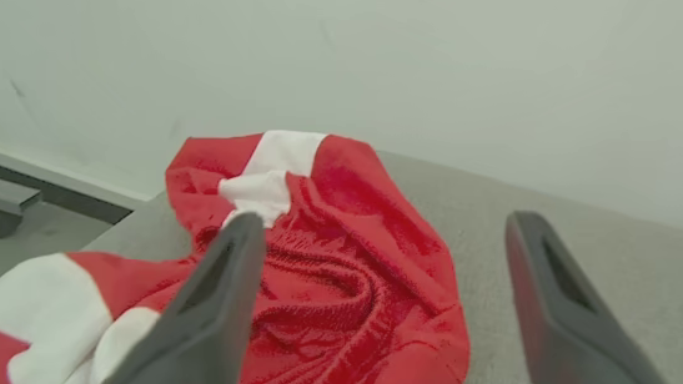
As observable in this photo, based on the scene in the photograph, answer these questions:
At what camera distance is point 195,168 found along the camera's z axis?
0.350m

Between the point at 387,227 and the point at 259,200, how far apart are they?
0.232 ft

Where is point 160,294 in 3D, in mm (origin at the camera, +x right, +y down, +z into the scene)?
(-70, 40, 247)

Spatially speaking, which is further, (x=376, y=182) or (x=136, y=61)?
(x=136, y=61)

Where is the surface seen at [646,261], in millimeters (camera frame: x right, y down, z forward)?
(178, 41, 355)

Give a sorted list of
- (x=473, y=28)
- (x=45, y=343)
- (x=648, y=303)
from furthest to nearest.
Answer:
(x=473, y=28)
(x=648, y=303)
(x=45, y=343)

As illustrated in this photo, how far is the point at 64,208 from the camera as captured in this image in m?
0.940

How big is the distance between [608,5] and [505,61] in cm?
10.9

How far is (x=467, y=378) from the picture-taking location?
0.266 m

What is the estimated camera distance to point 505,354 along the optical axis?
0.279 m

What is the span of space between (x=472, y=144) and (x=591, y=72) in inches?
5.57

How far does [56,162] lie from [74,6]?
24.2cm

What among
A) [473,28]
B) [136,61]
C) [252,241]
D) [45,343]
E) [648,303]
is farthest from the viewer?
[136,61]

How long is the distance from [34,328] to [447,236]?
0.218 metres

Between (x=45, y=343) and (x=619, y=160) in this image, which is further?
(x=619, y=160)

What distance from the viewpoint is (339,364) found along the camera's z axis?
240 millimetres

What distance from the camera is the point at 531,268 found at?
90 mm

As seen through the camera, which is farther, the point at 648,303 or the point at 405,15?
the point at 405,15

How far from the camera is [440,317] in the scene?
0.853 feet

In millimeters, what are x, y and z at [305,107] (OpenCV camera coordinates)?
(-41, -98, 718)

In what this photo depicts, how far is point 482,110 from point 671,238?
29.1cm

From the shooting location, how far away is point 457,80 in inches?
25.20

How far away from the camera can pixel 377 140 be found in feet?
2.300
